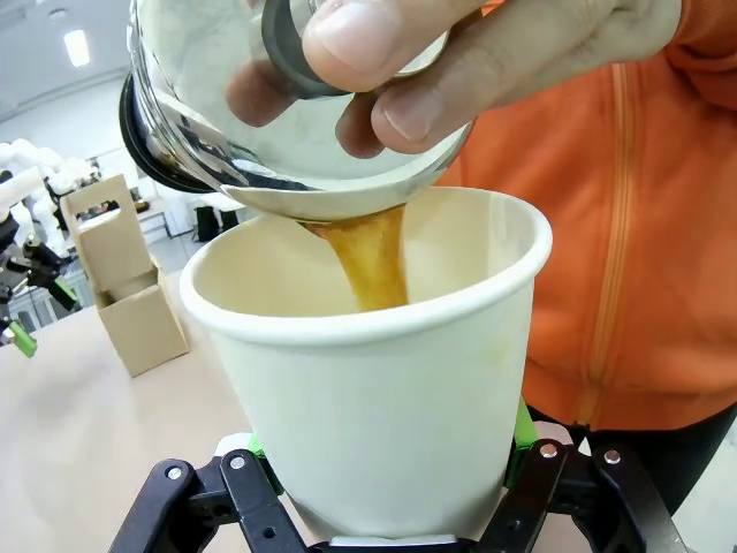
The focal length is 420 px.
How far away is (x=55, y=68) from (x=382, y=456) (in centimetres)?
549.7

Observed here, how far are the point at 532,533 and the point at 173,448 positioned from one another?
32.8 cm

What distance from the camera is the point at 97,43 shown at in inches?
127.95

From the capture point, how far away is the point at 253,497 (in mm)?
83

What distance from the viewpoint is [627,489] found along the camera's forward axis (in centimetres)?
7.3

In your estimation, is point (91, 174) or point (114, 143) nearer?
point (91, 174)

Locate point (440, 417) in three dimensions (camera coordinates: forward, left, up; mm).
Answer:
(71, -13, -23)

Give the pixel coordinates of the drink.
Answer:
(369, 264)

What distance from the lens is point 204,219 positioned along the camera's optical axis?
498.1 cm

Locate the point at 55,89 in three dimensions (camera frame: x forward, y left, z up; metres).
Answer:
(4.138, 4.301, 2.713)

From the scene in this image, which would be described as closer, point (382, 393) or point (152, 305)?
point (382, 393)

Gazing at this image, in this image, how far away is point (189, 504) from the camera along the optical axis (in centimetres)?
8.5

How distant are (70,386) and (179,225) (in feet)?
18.605

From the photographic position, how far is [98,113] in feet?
15.792

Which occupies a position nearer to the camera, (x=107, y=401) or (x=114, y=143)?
(x=107, y=401)

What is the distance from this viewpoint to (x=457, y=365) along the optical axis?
67 millimetres

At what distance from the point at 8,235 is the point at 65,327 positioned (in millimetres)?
357

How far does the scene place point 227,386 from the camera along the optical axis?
390mm
